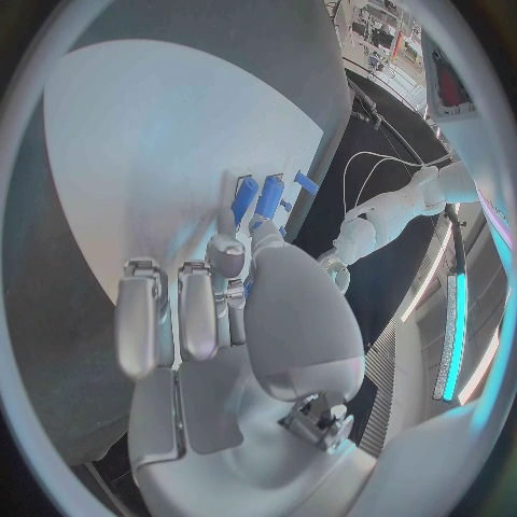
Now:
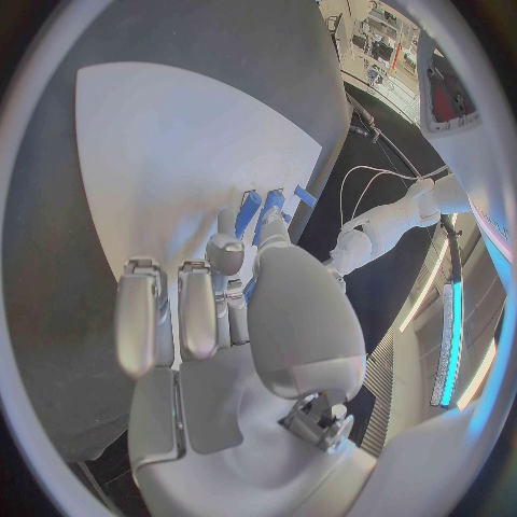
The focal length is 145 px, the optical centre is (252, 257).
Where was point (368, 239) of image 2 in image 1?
[373, 227]
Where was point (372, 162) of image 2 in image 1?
[375, 148]
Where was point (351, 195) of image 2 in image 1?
[354, 182]
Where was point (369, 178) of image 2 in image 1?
[373, 164]
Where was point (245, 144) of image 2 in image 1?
[238, 126]
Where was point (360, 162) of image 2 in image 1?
[363, 148]
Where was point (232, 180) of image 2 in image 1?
[225, 165]
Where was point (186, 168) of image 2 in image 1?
[172, 154]
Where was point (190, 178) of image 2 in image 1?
[176, 165]
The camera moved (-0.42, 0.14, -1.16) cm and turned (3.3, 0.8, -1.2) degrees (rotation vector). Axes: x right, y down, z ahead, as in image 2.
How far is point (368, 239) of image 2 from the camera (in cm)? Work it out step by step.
Same point in image 1: (373, 227)
Lens distortion: too large to triangulate
Depth by eye ≈ 32.9 cm
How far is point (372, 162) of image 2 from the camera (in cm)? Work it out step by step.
Same point in image 1: (375, 148)
Lens distortion: too large to triangulate
Depth by eye ≈ 48.3 cm
